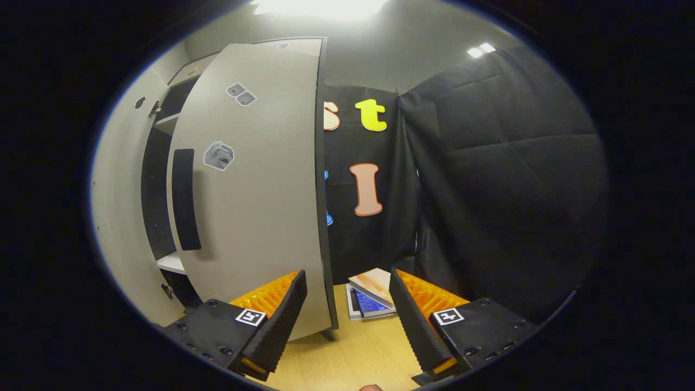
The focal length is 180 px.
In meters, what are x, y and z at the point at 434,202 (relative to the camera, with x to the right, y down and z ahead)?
(0.464, 0.021, 0.866)

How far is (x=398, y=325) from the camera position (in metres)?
0.413

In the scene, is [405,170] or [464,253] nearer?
[464,253]

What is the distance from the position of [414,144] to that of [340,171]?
49.4 cm

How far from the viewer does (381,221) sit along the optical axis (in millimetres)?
951

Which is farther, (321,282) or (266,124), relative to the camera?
(321,282)

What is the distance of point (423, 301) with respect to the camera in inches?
3.39

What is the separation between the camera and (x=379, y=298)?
0.495m

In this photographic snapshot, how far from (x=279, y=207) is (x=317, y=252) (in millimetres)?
120

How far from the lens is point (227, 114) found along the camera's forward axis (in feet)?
0.625

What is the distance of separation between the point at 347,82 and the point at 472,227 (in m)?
1.241

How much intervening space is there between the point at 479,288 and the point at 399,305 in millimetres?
794

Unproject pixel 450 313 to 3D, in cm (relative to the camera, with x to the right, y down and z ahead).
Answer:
(5.3, 6.8, 5.9)

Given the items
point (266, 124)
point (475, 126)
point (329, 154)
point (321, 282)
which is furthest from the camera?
point (329, 154)

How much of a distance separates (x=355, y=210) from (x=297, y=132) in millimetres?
669

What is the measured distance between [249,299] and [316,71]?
463mm

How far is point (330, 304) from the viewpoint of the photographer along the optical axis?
0.324 metres

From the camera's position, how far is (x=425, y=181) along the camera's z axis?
908mm

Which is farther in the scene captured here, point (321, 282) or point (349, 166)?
point (349, 166)

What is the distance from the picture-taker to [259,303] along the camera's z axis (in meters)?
0.079

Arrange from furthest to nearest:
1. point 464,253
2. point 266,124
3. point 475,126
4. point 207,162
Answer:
point 464,253, point 475,126, point 266,124, point 207,162

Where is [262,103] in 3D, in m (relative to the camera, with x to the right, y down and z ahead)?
(-0.150, -0.189, 0.228)

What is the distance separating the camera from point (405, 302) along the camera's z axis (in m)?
0.094
